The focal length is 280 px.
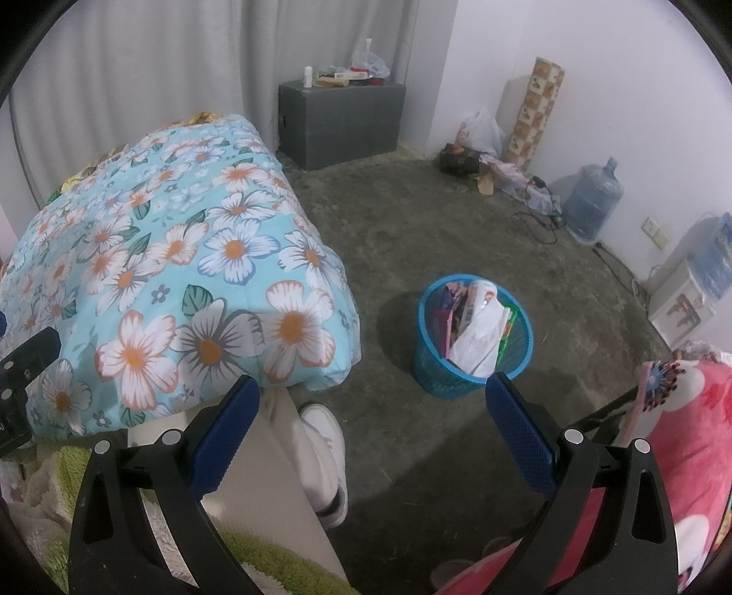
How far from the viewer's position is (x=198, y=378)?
0.505ft

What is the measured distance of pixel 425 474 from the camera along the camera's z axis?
54.2 cm

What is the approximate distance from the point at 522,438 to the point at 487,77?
1767 mm

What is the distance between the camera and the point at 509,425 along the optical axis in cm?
8.3

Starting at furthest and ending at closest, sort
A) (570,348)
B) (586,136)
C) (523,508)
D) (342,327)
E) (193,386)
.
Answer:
(586,136) > (570,348) > (523,508) > (342,327) > (193,386)

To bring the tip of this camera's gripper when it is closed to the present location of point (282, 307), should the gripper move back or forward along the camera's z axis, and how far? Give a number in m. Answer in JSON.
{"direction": "forward", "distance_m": 0.053}

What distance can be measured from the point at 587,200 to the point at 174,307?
5.084ft

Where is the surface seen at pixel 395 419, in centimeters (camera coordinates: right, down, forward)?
(5.1, 27.1, 61.2)

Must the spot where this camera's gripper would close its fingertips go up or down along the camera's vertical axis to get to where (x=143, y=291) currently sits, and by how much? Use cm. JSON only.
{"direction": "up", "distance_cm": 4.5}

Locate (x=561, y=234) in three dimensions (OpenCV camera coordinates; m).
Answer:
(0.924, -0.335, 1.146)

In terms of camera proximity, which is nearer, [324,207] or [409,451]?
[409,451]

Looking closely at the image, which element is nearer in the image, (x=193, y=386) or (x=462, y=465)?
(x=193, y=386)

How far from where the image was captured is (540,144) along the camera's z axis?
1215mm

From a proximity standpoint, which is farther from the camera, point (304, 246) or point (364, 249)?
point (364, 249)

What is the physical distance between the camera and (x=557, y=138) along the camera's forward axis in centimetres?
111.2

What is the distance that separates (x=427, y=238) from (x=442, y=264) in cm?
13.2

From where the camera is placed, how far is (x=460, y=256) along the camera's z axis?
0.946m

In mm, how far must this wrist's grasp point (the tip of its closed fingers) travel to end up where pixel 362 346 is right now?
588

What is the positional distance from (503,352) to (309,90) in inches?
46.13

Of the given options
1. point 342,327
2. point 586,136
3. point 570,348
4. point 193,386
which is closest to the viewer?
point 193,386

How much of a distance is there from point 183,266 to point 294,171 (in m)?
1.176

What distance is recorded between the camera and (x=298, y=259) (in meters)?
0.211

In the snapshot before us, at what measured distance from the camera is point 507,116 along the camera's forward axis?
1.317m

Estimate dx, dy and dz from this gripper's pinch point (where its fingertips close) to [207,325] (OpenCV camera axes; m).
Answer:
(-0.109, -0.022, 0.033)

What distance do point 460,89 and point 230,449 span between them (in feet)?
5.427

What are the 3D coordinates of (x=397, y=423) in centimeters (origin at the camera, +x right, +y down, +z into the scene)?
(5.5, 27.8, 60.7)

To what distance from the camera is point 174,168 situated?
11.11 inches
